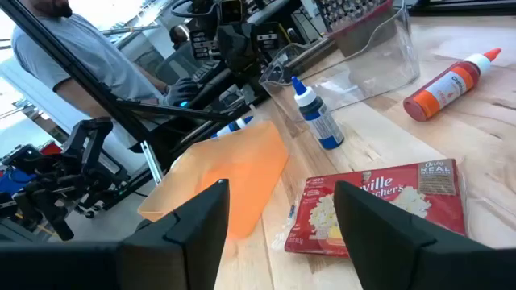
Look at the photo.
how do i move the hand so it points straight at the bottle at (455, 80), left/right and up/down
Measure in metres.
right: 0.219 m / up: 0.020 m
How far back from the lens is the orange cap (metres)?
about 0.314 m
How do I reposition the tool tip sideways and up or down so it's aimed at the orange cap (metres)?
right: 0.268 m / up: 0.049 m
How far must the jaws travel forward to reach the level of the bottle at (455, 80) (metres)?
about 0.218 m
